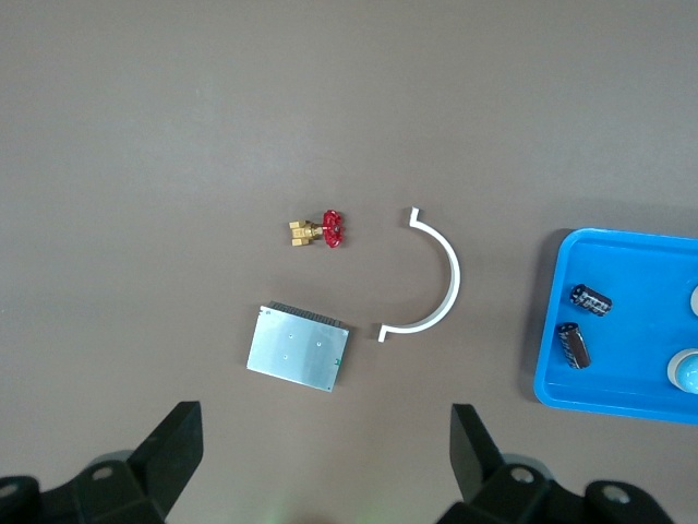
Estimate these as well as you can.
(1) What distance is the point at (163, 416) from the camera at?
Solution: around 67.7 cm
(2) Tell which is farther away: the point at (574, 21) or the point at (219, 488).
Solution: the point at (219, 488)
(3) How far does the camera sit from the point at (462, 384)?
Solution: around 64.4 cm
(4) The point at (468, 307) — depth?
Solution: around 62.4 cm
(5) Does the gap between the lens and the point at (346, 213) exceed 110 cm? Return a boolean.
Solution: false
(6) The point at (322, 239) — depth?
Solution: around 61.8 cm
